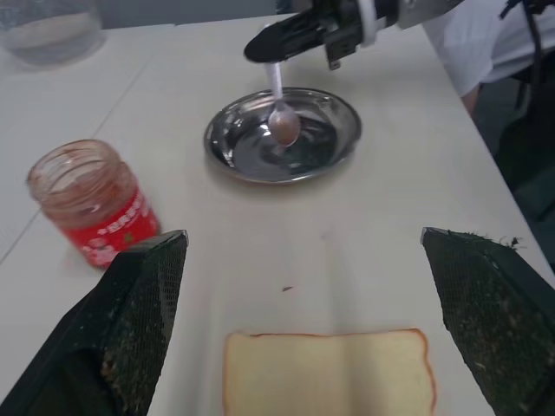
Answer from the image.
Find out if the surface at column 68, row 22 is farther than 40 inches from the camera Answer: no
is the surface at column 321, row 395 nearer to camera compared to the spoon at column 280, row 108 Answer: yes
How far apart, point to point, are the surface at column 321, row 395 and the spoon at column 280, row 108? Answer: 243 millimeters
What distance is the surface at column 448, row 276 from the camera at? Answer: 86 millimeters
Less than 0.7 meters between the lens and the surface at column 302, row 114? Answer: yes
